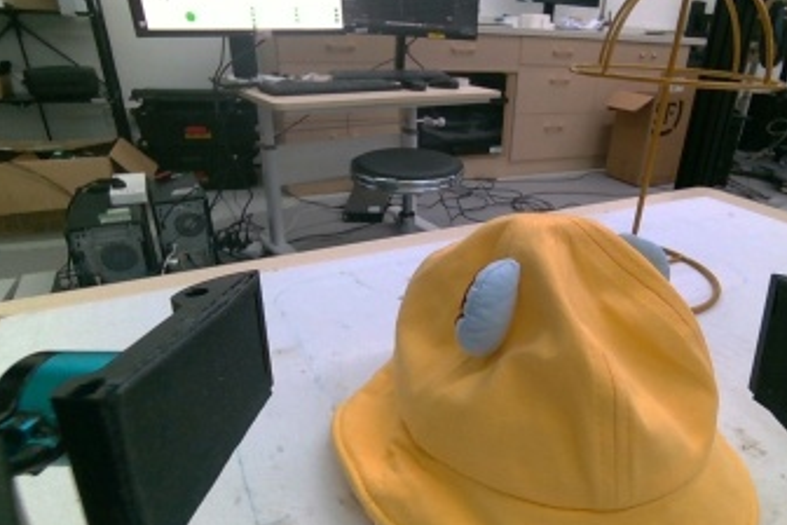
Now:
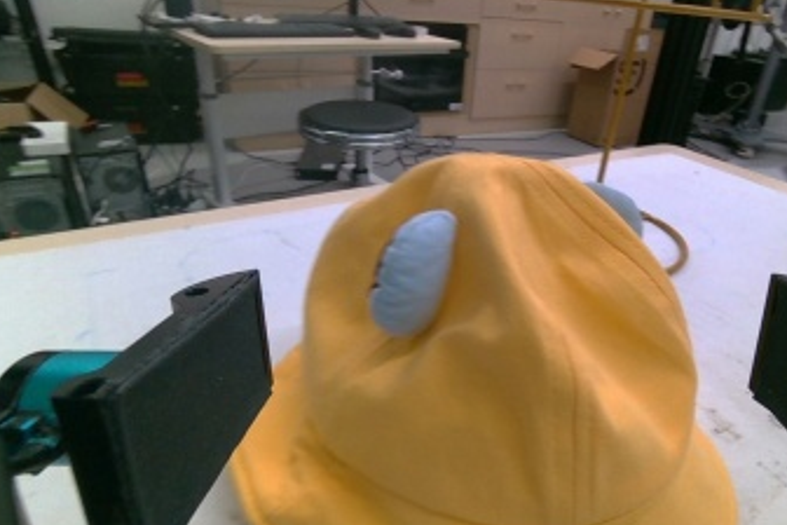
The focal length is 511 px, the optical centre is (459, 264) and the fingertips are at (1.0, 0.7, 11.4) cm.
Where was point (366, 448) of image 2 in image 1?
[451, 444]
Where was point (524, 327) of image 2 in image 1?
[574, 348]
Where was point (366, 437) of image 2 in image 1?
[451, 434]
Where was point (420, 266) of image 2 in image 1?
[495, 301]
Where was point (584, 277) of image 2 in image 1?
[621, 310]
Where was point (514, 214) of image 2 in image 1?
[564, 261]
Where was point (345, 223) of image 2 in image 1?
[427, 269]
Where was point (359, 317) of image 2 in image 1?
[442, 342]
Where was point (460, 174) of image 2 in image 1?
[521, 231]
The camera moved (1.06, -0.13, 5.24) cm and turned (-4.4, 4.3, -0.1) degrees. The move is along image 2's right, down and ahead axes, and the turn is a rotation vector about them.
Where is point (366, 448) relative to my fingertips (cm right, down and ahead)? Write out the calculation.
Same point in image 1: (451, 444)
Lens distortion: small
Corrected for the turn = (451, 444) rotated by (4.4, -4.3, 0.1) degrees = (413, 402)
Parallax in x = 413 - 366 = 47 px
Pixels from centre = 413 - 459 = -46 px
Depth = (focal length * move right - pixels from centre * move ahead) / parallax = (511 * 1.06 - (-46) * 5.24) / 47 = (541.66 - (-241.04)) / 47 = 782.7 / 47 = 16.7 cm
Right of the camera = (x - centre x) * depth / focal length = (366 - 459) * 16.7 / 511 = -3.0 cm
Down from the camera = (y - centre y) * depth / focal length = (448 - 264) * 16.7 / 511 = 6.0 cm
From the fingertips = (right, down, depth) - fingertips = (-3.0, 6.0, 16.7) - (1.0, 0.7, 11.4) = (-4.0, 5.3, 5.3) cm
Would closing now pinch that exact spot? no
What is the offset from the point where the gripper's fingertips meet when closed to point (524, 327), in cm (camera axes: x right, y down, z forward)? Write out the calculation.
Same point in image 1: (574, 348)
Lens distortion: small, but the shift is too small to rely on once the turn is undone
Depth by eye ≈ 15.0 cm
Right of the camera = (x - centre x) * depth / focal length = (524 - 459) * 15.0 / 511 = 1.9 cm
Down from the camera = (y - centre y) * depth / focal length = (327 - 264) * 15.0 / 511 = 1.8 cm
From the fingertips = (right, down, depth) - fingertips = (1.9, 1.8, 15.0) - (1.0, 0.7, 11.4) = (0.9, 1.1, 3.6) cm
Would closing now pinch that exact spot? no
